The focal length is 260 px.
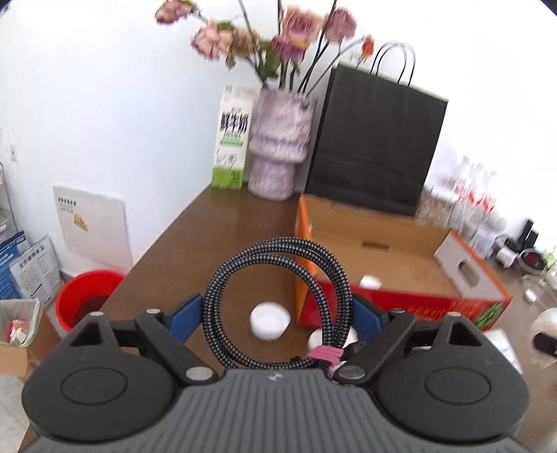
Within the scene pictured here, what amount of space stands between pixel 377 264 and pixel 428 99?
0.36m

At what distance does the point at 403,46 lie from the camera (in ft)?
1.50

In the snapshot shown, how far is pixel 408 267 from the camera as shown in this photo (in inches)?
17.17

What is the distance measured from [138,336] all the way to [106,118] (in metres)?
0.84

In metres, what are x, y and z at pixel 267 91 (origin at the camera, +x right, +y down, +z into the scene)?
(-0.019, -0.287, 0.469)

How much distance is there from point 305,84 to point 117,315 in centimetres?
49.4

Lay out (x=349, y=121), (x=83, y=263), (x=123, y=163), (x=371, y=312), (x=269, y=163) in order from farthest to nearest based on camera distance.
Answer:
1. (x=83, y=263)
2. (x=123, y=163)
3. (x=269, y=163)
4. (x=349, y=121)
5. (x=371, y=312)

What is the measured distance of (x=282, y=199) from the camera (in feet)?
1.94

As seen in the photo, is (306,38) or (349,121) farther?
(349,121)

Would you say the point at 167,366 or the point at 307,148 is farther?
the point at 307,148

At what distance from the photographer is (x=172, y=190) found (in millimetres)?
731

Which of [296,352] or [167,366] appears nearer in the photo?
[167,366]

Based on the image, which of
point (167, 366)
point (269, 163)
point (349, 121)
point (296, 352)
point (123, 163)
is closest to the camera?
point (167, 366)

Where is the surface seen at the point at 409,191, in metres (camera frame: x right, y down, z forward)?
(0.299, -0.094, 0.524)

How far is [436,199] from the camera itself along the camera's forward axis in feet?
1.73

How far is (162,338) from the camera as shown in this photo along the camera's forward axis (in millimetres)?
74

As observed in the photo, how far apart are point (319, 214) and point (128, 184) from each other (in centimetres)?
63.9

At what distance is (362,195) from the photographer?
1.806 ft

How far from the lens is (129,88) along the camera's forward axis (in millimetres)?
587

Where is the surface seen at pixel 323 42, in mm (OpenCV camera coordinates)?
(88, -352, 379)

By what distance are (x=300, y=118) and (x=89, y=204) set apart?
820 mm

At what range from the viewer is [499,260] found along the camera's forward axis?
0.54m

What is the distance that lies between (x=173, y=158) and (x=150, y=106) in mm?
172
